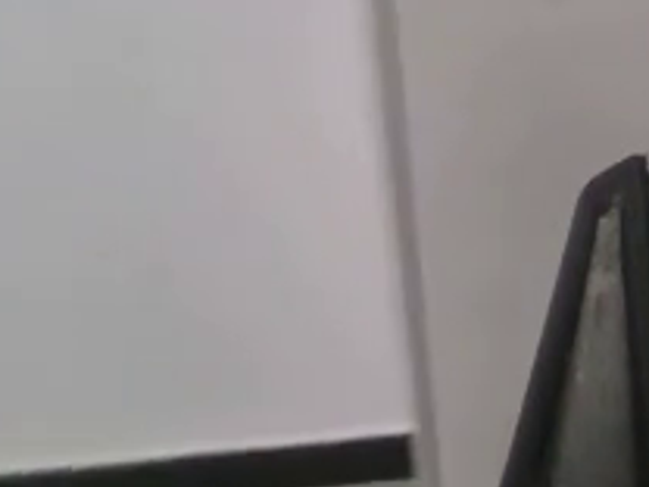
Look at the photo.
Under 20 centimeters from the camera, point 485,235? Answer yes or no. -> no
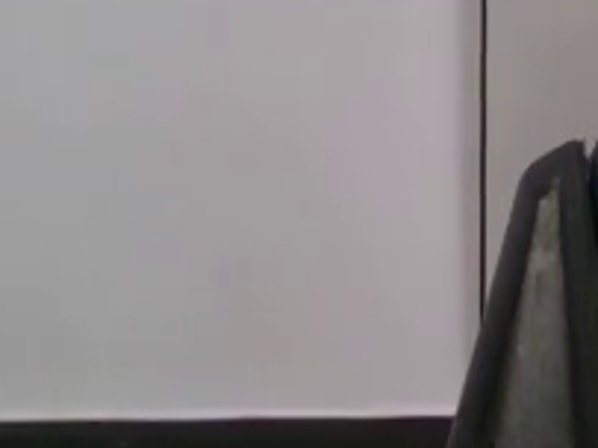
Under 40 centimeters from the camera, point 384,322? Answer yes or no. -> no
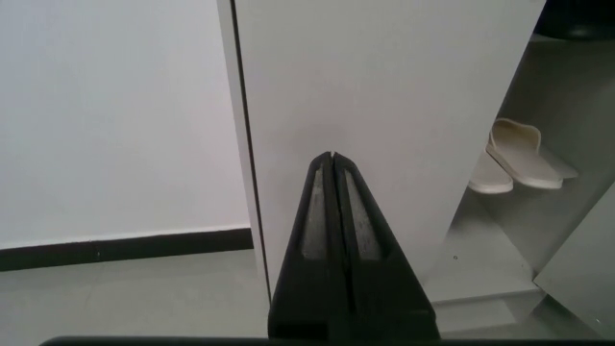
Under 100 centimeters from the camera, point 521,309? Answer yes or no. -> yes
